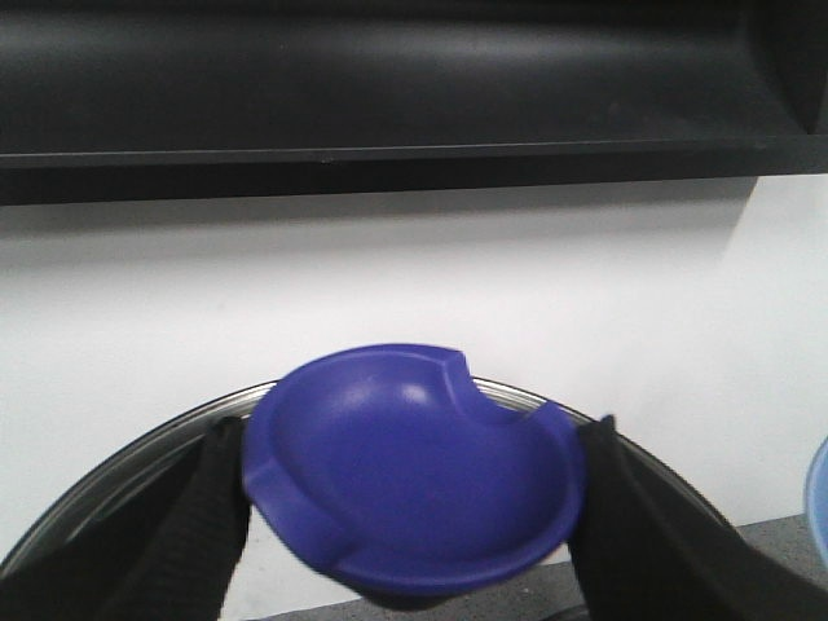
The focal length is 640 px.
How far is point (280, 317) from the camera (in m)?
0.388
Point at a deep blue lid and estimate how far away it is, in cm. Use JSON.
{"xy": [404, 484], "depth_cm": 11.0}
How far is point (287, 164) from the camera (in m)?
0.298
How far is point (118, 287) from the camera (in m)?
0.360
